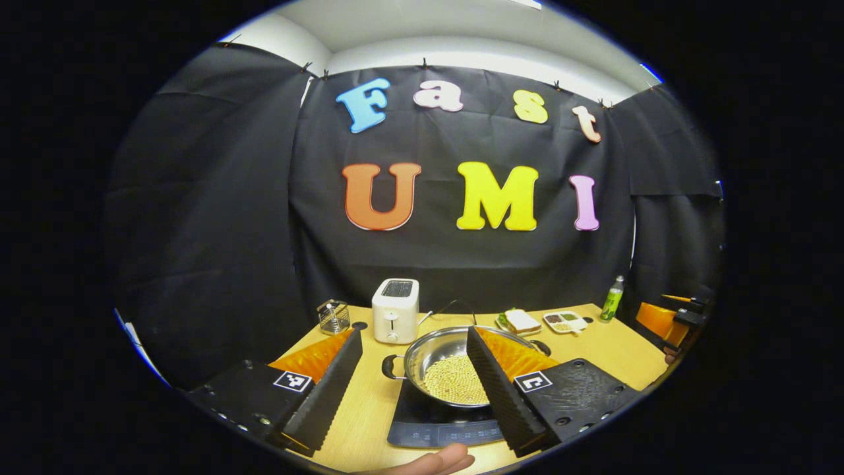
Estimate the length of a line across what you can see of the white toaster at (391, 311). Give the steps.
Physical size ≈ 11.8 cm
Endpoints: (372, 311), (418, 311)
Size in the image = 418 - 372 = 46 px
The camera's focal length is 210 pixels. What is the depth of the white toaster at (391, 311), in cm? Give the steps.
Depth = focal length · physical size / size in the image = 210 · 11.8 / 46 = 53.9 cm
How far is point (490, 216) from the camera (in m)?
0.788
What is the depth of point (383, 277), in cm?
79.9
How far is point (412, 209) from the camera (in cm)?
79.7
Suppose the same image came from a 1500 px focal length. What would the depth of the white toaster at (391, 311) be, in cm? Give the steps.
Depth = focal length · physical size / size in the image = 1500 · 11.8 / 46 = 384.8 cm
